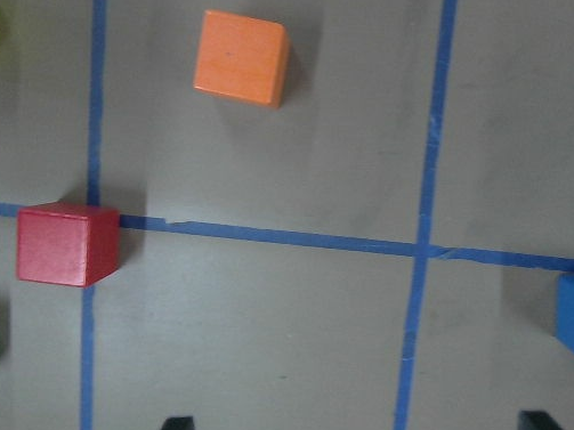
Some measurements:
In camera coordinates, pixel (x=91, y=187) has a depth of 40 centimetres.
In camera coordinates, pixel (x=389, y=201) has a depth of 38 centimetres.
In camera coordinates, pixel (x=102, y=14) has a depth of 38 centimetres.
In camera coordinates, pixel (x=535, y=94) has a depth of 37 centimetres.
In camera coordinates, pixel (x=225, y=236) has a depth of 40 centimetres.
In camera coordinates, pixel (x=196, y=18) has a depth of 38 centimetres.
Pixel (x=345, y=179) is at a depth of 38 centimetres.
